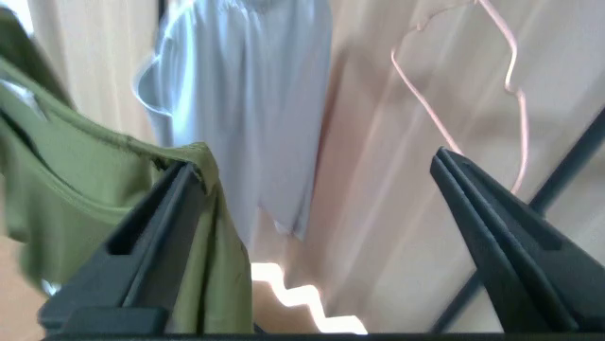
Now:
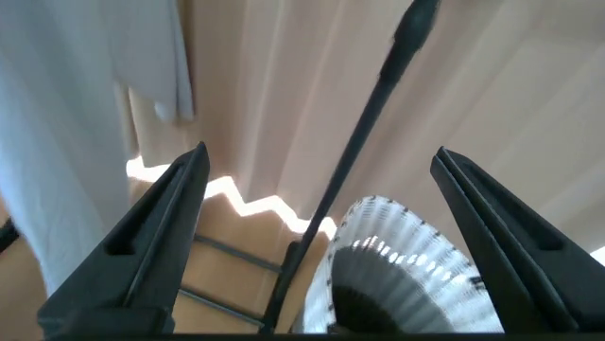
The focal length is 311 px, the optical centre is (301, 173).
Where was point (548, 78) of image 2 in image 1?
out of view
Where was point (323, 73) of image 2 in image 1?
[419, 216]
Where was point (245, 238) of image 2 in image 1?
out of view
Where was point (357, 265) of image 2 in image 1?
out of view
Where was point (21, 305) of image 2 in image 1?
out of view
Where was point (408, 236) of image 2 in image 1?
out of view
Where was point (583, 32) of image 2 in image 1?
out of view
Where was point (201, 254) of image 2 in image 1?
out of view
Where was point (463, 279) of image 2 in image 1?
out of view
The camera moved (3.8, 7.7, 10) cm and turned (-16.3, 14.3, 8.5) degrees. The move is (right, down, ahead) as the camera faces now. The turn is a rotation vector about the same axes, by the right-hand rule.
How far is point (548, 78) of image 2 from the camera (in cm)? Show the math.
Same point in image 1: out of view, so can't triangulate
Depth by eye ~ 63.9 cm
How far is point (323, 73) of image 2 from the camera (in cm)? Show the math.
Same point in image 1: (419, 216)
Lens distortion: small
Without the rotation = (419, 216) rotated by (16.3, -14.3, -8.5) degrees = (335, 115)
Shift in y = 115 - 73 = 42 px
Pixels from centre = 115 - 173 = -58 px
Depth = (focal length * move down - pixels from centre * move ahead) / shift = (311 * 7.7 - (-58) * 10) / 42 = (2394.7 - (-580)) / 42 = 2974.7 / 42 = 70.8 cm
